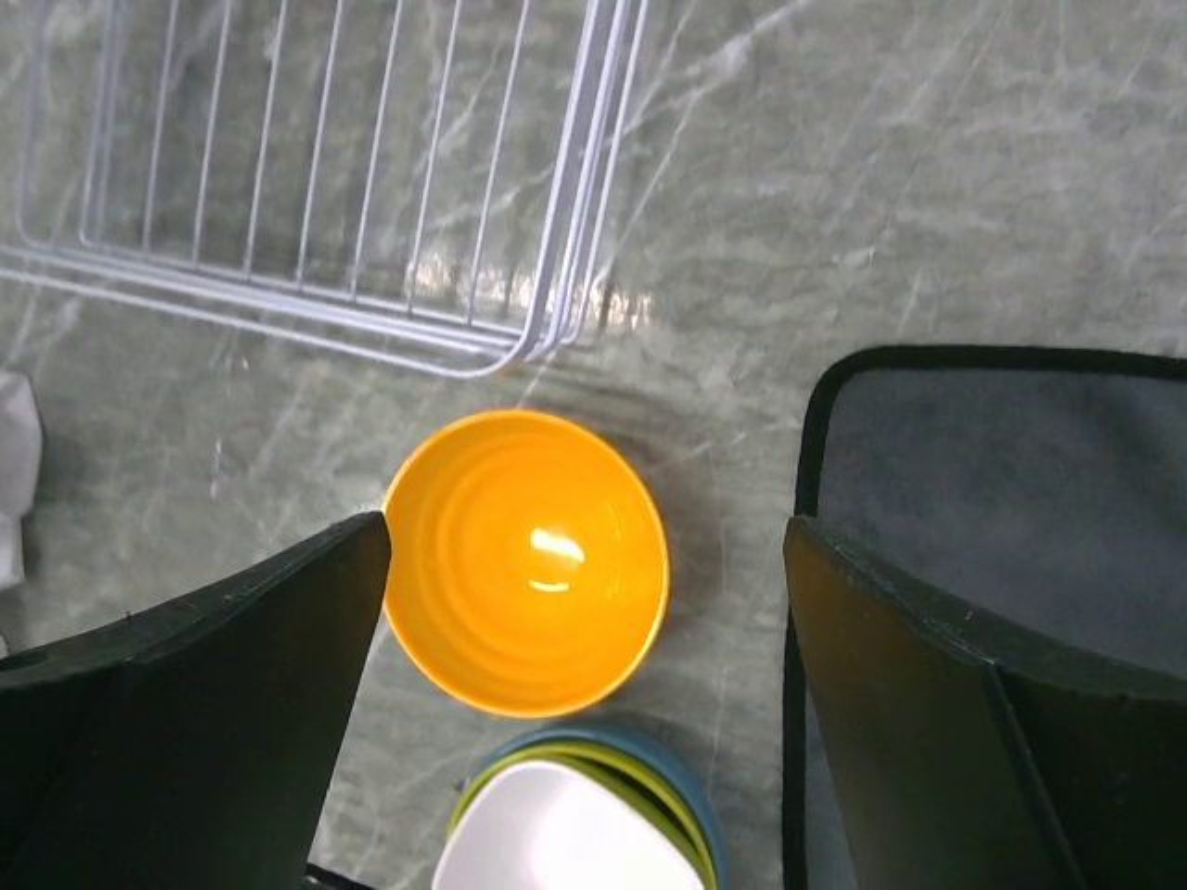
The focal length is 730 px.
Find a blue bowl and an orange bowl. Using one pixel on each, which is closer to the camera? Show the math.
Blue bowl: pixel (620, 737), depth ≈ 29.9 cm
Orange bowl: pixel (525, 601), depth ≈ 33.4 cm
Comparison: 29.9 < 33.4
Closer: blue bowl
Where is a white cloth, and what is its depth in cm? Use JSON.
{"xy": [19, 408], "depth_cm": 41.3}
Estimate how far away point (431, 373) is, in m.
0.36
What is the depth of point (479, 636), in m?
0.33
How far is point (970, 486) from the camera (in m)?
0.29
